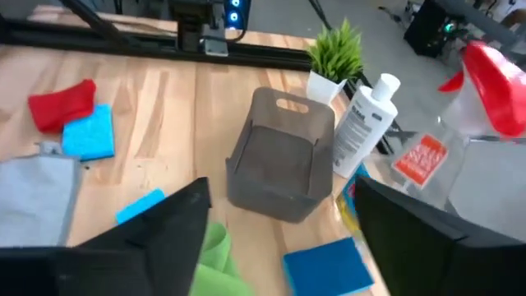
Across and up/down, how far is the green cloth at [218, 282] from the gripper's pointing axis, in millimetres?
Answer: Move the gripper 57 mm left and 178 mm down.
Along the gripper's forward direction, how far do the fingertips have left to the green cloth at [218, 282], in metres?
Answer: Still 0.119 m.
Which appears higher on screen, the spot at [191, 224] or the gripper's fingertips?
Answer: In the image, the gripper's fingertips appear higher than the spot at [191, 224].
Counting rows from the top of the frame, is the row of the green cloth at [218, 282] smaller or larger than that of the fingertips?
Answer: The row number is larger for the green cloth at [218, 282].
